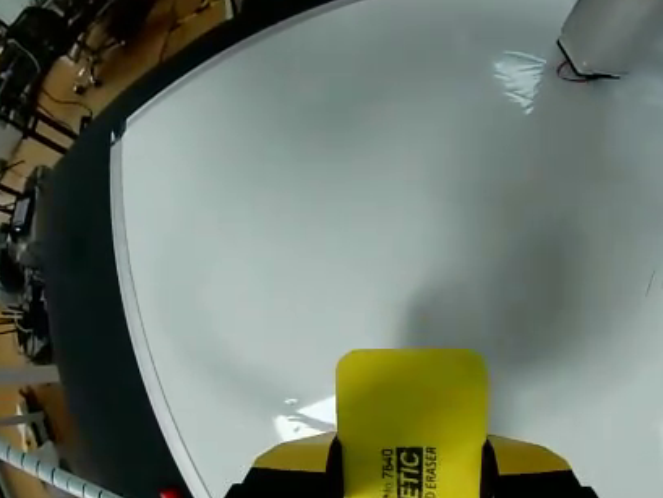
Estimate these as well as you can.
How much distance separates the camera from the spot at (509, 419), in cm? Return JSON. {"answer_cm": 15.1}
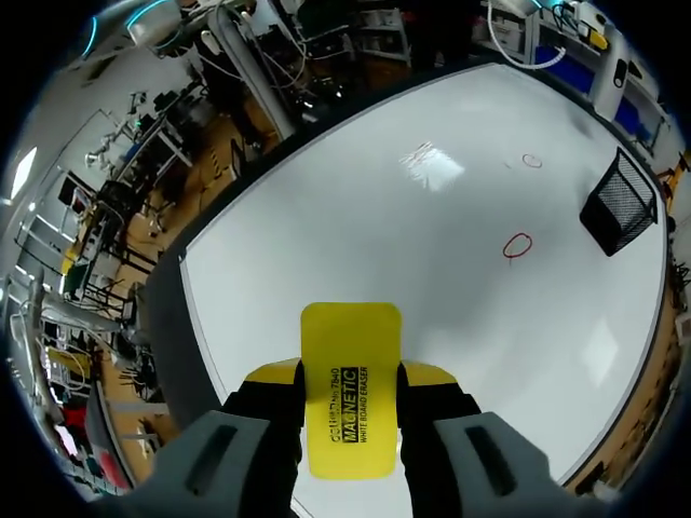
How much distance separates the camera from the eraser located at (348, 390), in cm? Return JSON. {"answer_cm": 8.9}
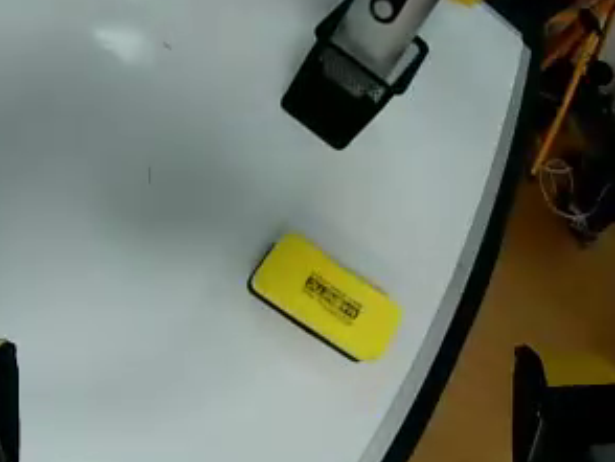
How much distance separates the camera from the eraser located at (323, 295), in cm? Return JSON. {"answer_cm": 30.8}
